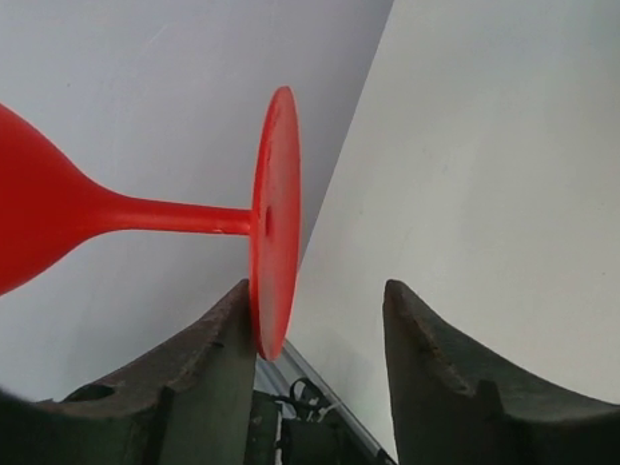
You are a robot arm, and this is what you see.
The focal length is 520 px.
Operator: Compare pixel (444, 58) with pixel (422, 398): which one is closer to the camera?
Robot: Pixel (422, 398).
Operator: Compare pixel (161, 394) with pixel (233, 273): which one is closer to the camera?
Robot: Pixel (161, 394).
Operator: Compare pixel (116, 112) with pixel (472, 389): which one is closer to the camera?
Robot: Pixel (472, 389).
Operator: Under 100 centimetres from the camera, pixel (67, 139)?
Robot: Yes.
